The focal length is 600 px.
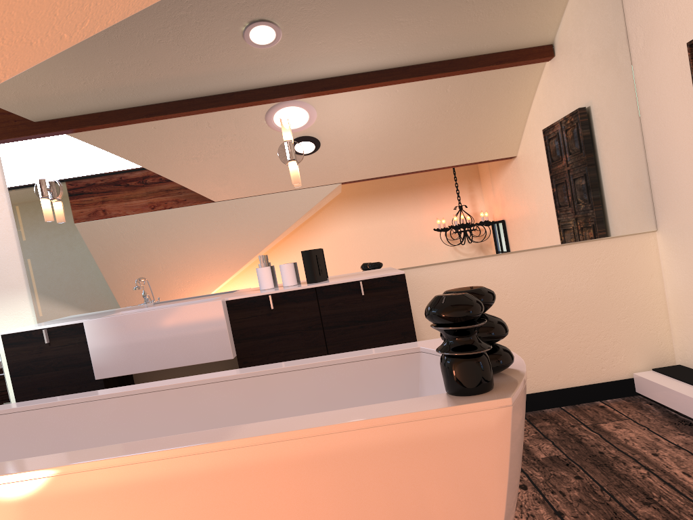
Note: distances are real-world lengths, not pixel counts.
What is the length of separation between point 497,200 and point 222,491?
2.31 meters

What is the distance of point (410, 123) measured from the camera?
3.06 m

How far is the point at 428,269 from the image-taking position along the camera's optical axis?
3.10 meters

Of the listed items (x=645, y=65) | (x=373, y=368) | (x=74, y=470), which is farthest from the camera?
(x=645, y=65)

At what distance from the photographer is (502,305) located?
123 inches

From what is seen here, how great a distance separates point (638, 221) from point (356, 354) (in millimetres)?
1975

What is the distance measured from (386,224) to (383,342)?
0.66 meters

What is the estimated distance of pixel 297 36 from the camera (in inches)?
120

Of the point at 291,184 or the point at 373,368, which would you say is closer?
the point at 373,368

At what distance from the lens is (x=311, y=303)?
107 inches

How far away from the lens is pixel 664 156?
2.92 m

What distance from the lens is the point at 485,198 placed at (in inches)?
121

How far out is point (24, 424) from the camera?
186 cm

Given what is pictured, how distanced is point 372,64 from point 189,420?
2.04m

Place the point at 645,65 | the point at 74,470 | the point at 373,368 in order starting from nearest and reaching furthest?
the point at 74,470
the point at 373,368
the point at 645,65

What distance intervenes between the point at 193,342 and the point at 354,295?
0.74m

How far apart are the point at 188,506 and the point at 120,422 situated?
0.79 metres

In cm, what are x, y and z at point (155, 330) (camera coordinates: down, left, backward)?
(20, 84, -264)

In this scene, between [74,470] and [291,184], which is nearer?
[74,470]

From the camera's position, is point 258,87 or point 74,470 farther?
point 258,87

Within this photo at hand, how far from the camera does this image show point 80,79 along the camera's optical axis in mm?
3031

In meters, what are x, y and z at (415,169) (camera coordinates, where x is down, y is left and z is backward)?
(-0.58, -0.35, -3.06)

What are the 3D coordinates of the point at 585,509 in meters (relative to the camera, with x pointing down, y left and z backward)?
(0.77, -0.81, -2.04)
